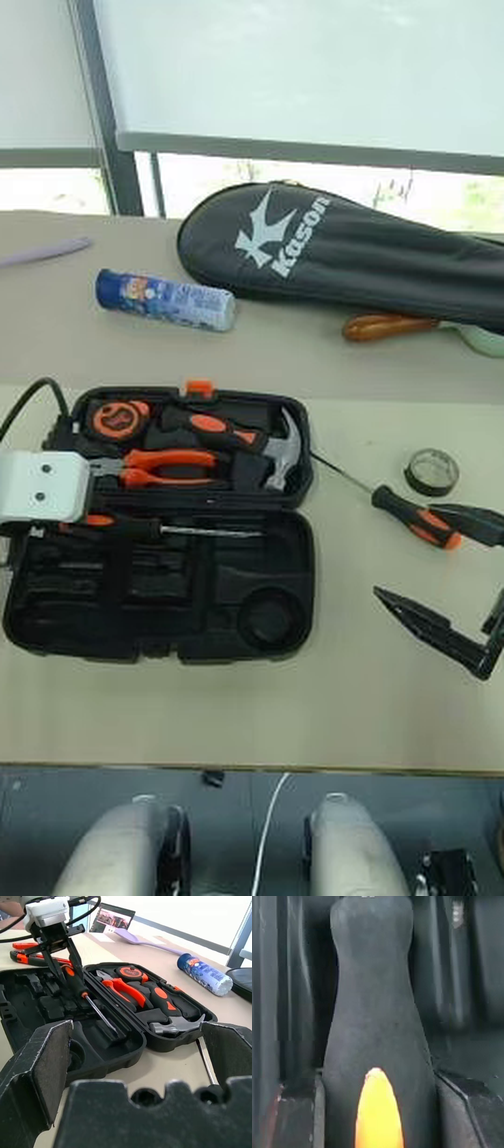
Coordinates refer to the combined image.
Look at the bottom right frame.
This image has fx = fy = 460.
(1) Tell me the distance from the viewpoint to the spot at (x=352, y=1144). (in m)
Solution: 0.077
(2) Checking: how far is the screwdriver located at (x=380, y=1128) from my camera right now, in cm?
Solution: 7.7
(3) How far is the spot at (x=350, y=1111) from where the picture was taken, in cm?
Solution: 7.8
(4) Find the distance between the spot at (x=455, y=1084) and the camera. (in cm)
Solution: 8.2
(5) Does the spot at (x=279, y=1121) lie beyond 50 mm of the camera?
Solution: Yep
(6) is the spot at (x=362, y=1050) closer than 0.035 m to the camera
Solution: Nope
